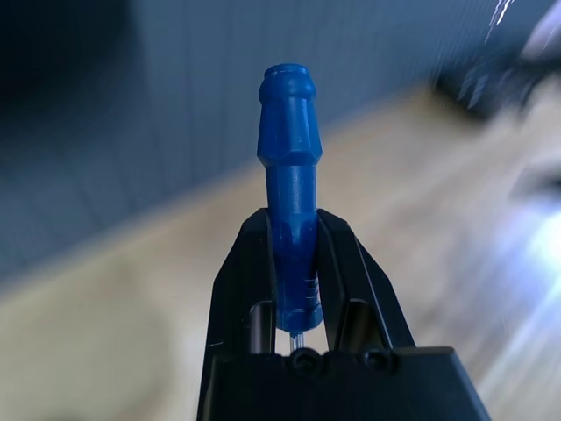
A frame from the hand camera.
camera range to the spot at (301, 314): 11.8 centimetres
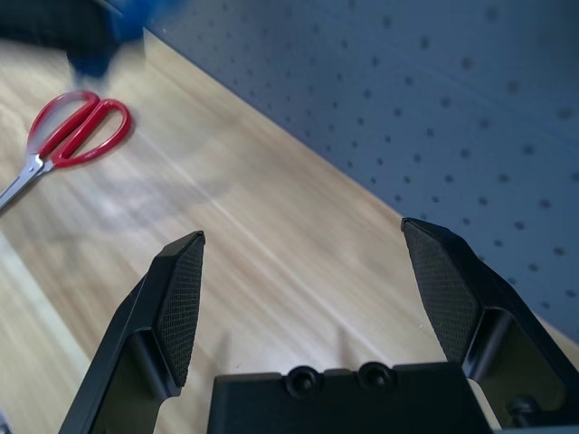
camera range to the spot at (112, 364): 7.1 centimetres
